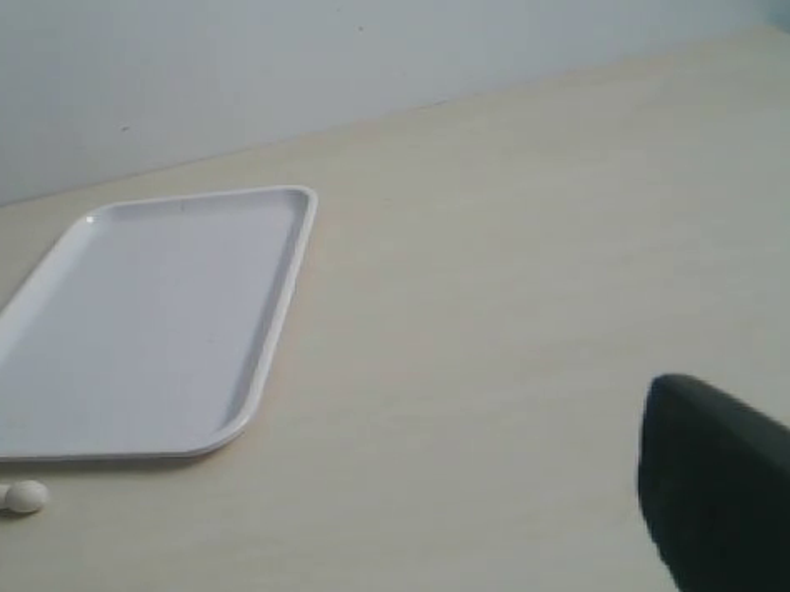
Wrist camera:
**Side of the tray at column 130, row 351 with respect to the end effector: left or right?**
left

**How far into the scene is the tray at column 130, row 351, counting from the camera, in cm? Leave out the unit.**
48.7

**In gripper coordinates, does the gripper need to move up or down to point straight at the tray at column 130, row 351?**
down

